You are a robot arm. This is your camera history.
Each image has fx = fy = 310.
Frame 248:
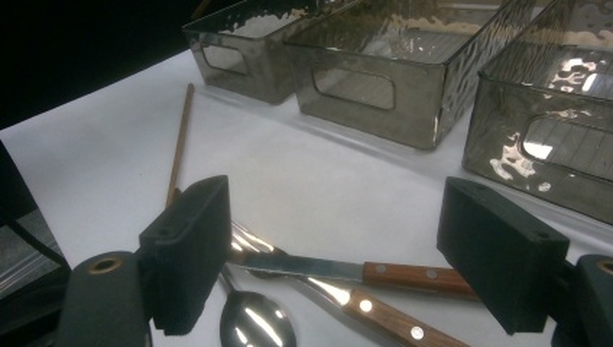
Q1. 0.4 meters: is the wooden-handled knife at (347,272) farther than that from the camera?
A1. No

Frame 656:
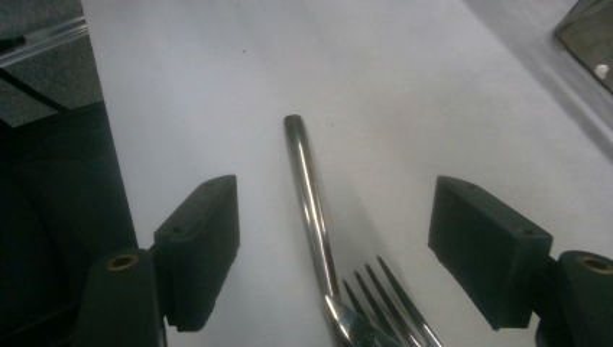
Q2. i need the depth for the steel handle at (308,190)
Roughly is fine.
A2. 0.15 meters or so.

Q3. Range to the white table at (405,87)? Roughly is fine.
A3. I'd say 0.17 meters.

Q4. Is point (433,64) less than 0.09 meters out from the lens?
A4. No

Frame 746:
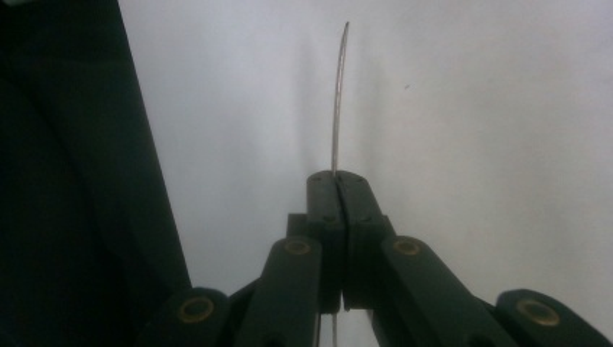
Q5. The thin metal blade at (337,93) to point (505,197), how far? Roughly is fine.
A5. Around 0.08 meters.

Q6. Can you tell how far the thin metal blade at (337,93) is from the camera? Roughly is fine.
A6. It's roughly 0.13 meters from the lens.

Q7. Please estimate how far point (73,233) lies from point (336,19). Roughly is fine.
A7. Around 0.17 meters.

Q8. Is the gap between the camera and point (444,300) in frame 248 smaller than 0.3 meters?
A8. Yes

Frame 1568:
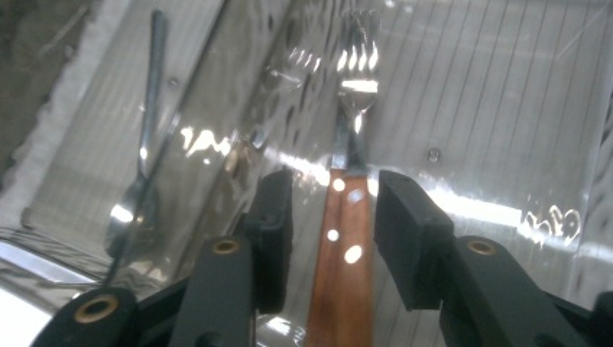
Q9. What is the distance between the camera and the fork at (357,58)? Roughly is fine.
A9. It's roughly 0.20 meters from the lens.

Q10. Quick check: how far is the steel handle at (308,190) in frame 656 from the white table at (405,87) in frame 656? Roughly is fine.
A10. Best guess: 0.08 meters.

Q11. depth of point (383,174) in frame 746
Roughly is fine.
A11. It's roughly 0.13 meters from the lens.

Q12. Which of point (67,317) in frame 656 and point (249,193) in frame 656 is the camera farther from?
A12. That's point (67,317) in frame 656.

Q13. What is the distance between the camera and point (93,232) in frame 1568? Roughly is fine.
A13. Somewhere near 0.21 meters.

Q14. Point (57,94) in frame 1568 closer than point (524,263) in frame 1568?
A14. No

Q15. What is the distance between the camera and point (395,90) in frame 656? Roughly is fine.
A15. It's about 0.17 meters away.

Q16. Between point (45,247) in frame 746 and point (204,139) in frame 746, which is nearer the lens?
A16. That's point (204,139) in frame 746.

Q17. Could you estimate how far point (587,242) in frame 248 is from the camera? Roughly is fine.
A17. Roughly 0.18 meters from the viewpoint.

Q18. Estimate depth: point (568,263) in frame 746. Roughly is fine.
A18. I'd estimate 0.13 meters.

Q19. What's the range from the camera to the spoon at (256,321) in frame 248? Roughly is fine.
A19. The camera is 0.18 meters from the spoon at (256,321) in frame 248.

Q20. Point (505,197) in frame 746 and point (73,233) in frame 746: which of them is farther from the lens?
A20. Point (73,233) in frame 746 is more distant.

